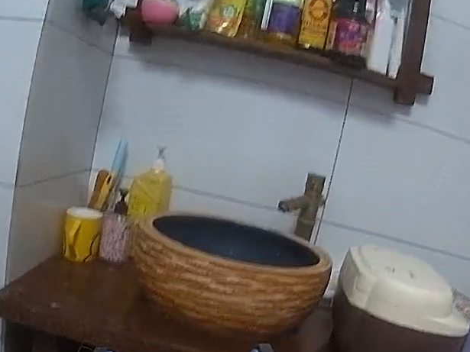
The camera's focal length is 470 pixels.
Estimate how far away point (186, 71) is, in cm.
110.1
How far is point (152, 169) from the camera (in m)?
1.11
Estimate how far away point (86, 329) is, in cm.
75.5
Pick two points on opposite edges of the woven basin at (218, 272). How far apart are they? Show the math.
Physical span ≈ 34.1 cm
Edges: (134, 251), (318, 299)
Apparent span = √((318 - 134)² + (299 - 251)²) = 190 px
